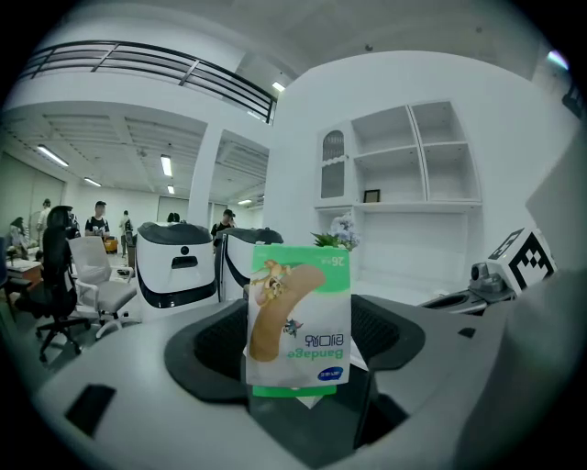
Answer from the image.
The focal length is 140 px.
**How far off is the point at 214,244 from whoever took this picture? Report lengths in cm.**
About 133.2 centimeters

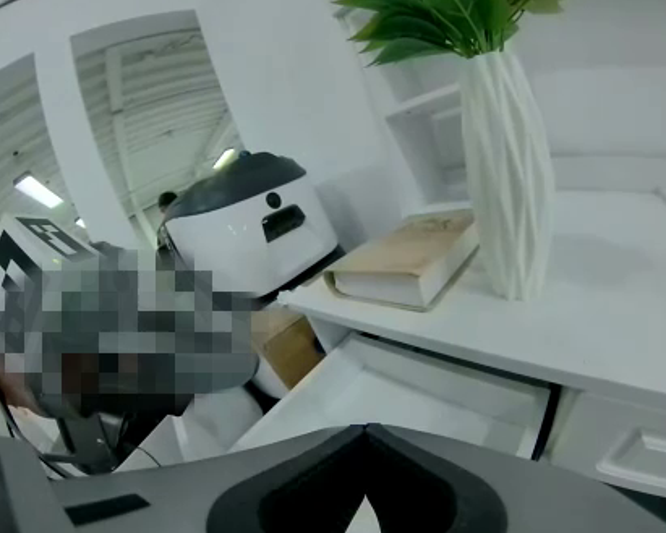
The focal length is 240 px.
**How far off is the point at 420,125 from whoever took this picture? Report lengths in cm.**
About 59.0 centimeters

